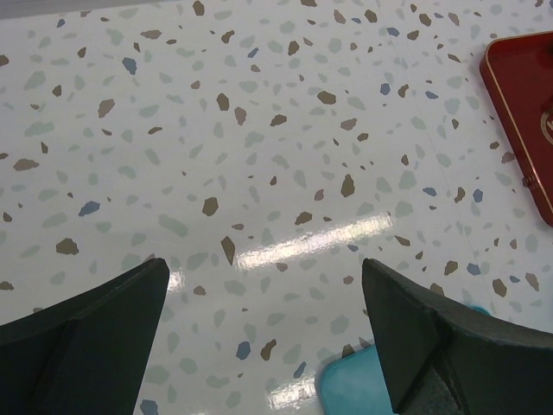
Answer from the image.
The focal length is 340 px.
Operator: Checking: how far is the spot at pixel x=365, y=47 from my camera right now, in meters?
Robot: around 0.391 m
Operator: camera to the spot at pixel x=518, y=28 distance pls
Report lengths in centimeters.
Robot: around 43.2 cm
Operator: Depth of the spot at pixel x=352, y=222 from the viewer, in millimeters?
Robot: around 339 mm
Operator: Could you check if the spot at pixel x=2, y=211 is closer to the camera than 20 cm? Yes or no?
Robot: no
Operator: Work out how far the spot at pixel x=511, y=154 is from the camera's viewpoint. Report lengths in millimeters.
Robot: around 385 mm
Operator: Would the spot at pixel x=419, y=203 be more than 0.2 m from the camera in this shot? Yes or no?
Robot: yes
